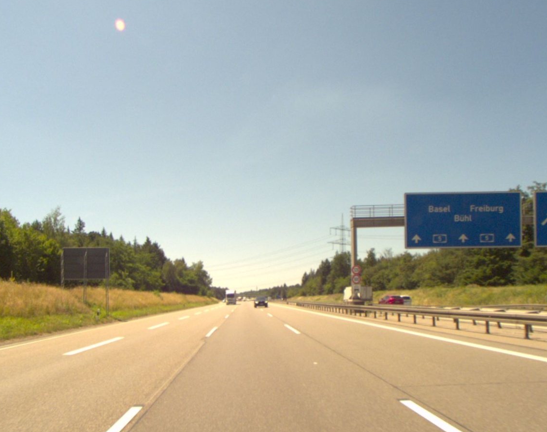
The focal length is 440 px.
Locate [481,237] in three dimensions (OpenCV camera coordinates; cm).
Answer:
(1643, 213, 3754)

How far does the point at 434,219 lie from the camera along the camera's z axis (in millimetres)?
37584

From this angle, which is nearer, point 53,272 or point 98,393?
point 98,393

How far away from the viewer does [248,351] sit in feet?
41.8

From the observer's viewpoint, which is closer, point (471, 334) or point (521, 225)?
point (471, 334)

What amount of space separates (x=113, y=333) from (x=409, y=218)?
2533 centimetres

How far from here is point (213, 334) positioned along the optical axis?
19.2 meters

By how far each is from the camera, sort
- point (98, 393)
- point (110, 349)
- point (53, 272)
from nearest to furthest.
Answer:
point (98, 393)
point (110, 349)
point (53, 272)

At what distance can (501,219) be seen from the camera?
37979mm

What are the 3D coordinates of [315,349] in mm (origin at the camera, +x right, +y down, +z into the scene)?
(1242, 4051, 13032)

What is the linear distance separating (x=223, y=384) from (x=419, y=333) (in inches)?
448

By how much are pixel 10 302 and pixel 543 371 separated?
24.7m

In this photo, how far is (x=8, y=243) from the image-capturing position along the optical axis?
48.6 m

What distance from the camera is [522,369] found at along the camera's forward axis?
889cm

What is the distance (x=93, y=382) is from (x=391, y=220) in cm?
3216

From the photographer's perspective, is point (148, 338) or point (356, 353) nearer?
point (356, 353)

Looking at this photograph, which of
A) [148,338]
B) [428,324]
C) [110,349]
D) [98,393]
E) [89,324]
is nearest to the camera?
[98,393]

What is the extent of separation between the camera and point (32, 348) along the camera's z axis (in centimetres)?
1539

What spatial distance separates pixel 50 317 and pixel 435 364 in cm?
2367

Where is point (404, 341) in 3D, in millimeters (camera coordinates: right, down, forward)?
(4223, 4157, 14367)

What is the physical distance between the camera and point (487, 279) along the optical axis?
3222 inches

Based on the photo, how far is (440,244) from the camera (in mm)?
37197

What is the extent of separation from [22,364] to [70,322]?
15.9 metres
